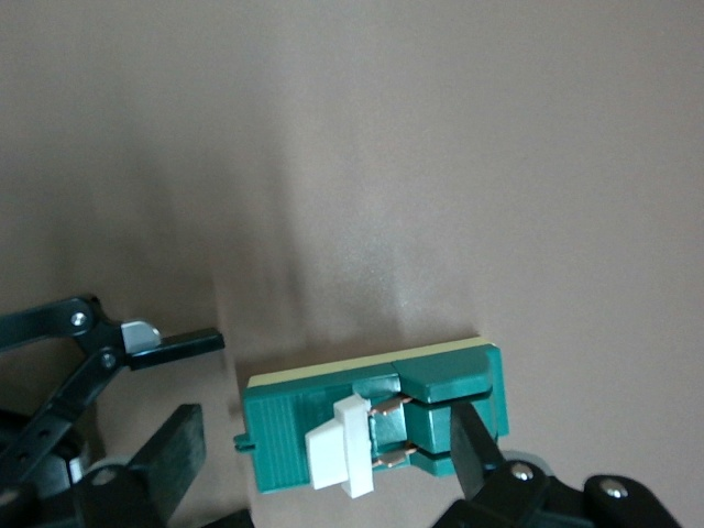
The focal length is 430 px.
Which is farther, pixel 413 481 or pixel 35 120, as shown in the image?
pixel 413 481

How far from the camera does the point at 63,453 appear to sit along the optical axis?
0.160 meters

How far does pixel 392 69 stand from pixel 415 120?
0.087 ft

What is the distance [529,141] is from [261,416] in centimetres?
18.8

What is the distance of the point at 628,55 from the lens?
0.742 ft

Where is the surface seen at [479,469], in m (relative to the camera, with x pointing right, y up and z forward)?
(0.034, -0.055, 0.114)

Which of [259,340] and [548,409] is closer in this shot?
[259,340]

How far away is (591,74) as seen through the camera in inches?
8.80

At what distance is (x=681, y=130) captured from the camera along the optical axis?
0.767 ft

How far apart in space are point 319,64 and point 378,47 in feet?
0.100

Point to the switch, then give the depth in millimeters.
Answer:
(289, 435), 181 millimeters

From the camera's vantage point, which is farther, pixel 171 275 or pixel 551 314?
pixel 551 314

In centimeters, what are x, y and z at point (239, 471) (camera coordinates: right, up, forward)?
(-5.7, -10.1, 20.7)

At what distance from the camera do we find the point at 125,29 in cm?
18.7

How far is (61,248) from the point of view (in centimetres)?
18.9

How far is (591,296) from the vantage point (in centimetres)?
23.2

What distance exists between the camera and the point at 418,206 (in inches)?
8.39

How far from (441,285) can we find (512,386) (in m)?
0.069
